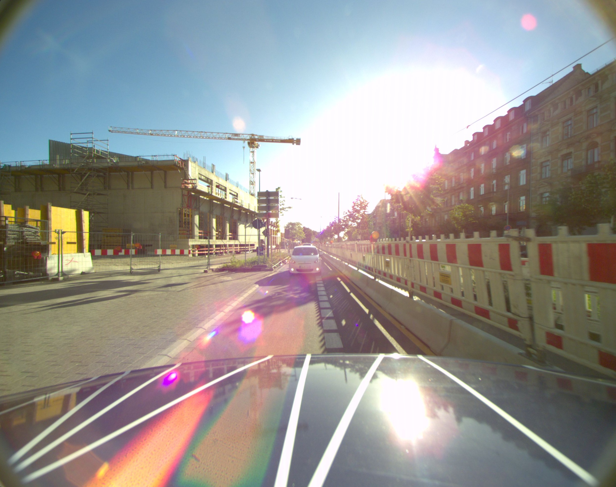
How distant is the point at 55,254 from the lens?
9.18 m

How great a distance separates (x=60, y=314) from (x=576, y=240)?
40105 millimetres

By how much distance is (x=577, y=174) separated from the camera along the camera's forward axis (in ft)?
75.1

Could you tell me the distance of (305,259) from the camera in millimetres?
10861

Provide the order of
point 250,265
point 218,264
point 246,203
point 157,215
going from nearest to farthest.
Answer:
point 250,265, point 218,264, point 157,215, point 246,203

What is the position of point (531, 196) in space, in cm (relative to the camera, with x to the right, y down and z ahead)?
(2952, -659, 2879)

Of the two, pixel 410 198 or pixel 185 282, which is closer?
pixel 185 282

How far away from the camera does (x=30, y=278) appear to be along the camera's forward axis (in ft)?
26.9

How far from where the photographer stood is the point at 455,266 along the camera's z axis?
2760 mm

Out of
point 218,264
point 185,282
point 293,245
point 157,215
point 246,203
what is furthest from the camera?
point 246,203

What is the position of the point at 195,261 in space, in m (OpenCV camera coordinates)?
(-10.50, 1.43, 19.92)

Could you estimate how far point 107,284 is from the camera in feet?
28.1

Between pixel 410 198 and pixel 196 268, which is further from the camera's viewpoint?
pixel 196 268

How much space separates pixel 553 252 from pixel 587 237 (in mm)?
8900

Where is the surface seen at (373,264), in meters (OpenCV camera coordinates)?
(1.82, 0.51, 6.13)

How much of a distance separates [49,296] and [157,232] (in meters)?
21.3

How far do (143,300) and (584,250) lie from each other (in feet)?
127

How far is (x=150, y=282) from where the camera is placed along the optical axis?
9.11 metres

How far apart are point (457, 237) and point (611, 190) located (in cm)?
3142

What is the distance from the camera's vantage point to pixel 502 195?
33112 millimetres

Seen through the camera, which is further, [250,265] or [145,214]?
[145,214]

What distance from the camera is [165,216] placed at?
82.8ft

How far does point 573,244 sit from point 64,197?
5963 centimetres
